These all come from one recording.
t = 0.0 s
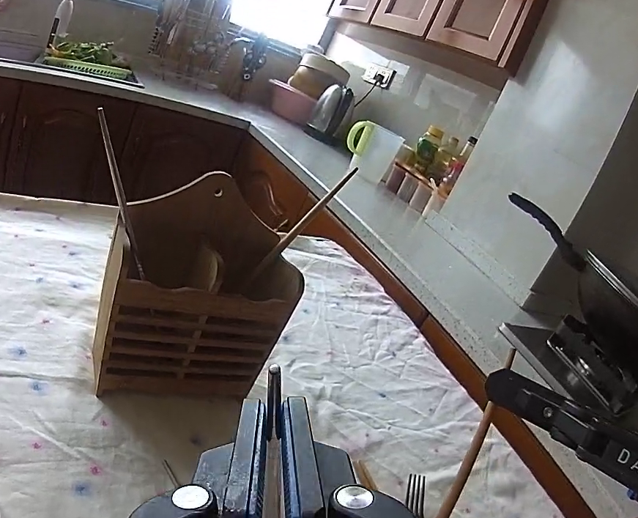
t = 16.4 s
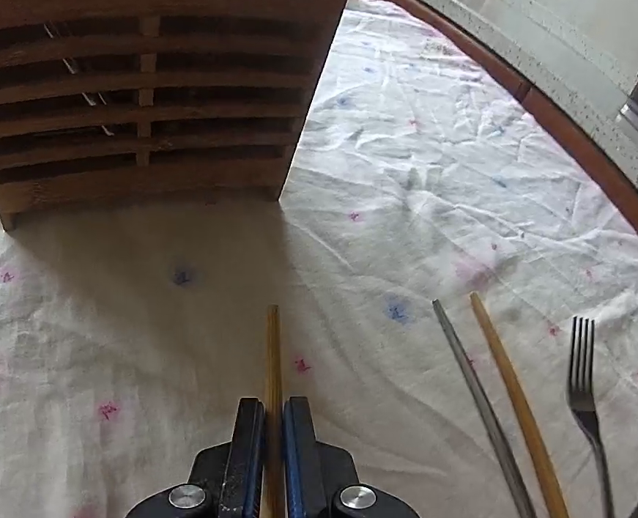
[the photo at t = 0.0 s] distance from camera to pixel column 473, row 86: 1.41 m.
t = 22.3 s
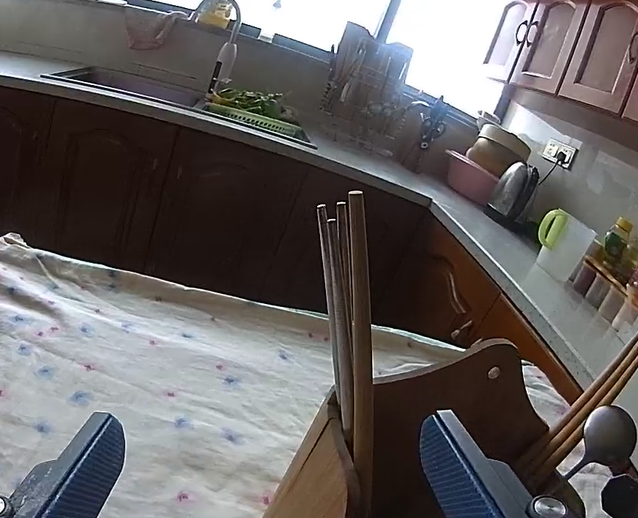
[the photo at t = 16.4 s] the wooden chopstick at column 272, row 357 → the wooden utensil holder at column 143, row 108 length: 0.11 m.
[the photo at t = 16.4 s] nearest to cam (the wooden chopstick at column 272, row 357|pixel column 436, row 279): The wooden chopstick at column 272, row 357.
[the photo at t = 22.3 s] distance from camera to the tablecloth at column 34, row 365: 0.29 m.
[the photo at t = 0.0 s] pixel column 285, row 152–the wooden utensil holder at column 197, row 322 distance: 0.93 m.
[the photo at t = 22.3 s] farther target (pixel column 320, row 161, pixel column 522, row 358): Pixel column 320, row 161.
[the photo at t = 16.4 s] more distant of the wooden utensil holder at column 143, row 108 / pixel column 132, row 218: Pixel column 132, row 218.
